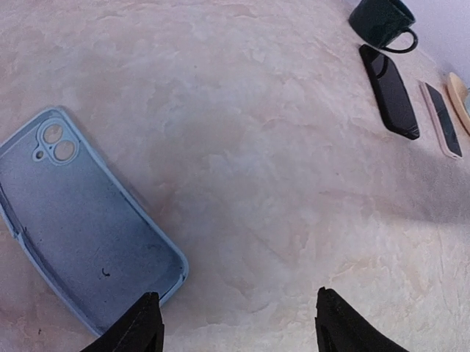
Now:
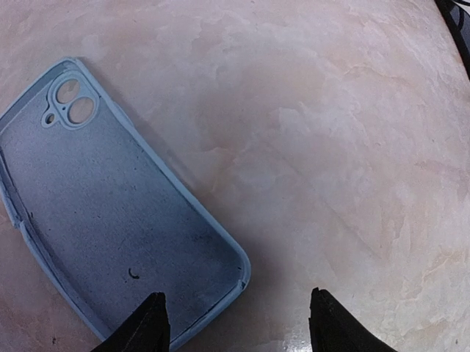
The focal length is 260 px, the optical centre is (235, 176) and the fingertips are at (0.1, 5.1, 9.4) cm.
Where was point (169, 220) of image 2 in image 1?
[131, 233]
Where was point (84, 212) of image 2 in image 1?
[69, 227]
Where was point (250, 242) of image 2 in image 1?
[188, 250]
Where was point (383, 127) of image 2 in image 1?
[292, 166]
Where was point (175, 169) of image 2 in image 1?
[135, 198]
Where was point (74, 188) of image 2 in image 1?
[60, 209]
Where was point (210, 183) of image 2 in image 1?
[159, 208]
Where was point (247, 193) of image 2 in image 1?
[185, 215]
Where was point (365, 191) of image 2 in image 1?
[274, 213]
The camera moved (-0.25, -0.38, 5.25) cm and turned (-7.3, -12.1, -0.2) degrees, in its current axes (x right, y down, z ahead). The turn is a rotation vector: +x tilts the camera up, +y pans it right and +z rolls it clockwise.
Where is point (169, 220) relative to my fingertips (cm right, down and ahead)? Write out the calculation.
In image 1: (131, 233)
Lens distortion: too large to triangulate
Estimated depth: about 11.2 cm
Right of the camera: about -3.0 cm
Down from the camera: about 2.0 cm
From the fingertips = (right, down, depth) - fingertips = (-3.0, 2.0, 11.2) - (0.1, 5.1, 9.4) = (-3.1, -3.1, 1.8) cm
Is that point where the fingertips would close? no
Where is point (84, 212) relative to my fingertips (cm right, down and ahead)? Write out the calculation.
In image 1: (69, 227)
Lens distortion: too large to triangulate
Estimated depth: about 10.8 cm
Right of the camera: about -7.2 cm
Down from the camera: about 1.7 cm
From the fingertips = (right, down, depth) - fingertips = (-7.2, 1.7, 10.8) - (0.1, 5.1, 9.4) = (-7.3, -3.4, 1.4) cm
Is that point where the fingertips would close? no
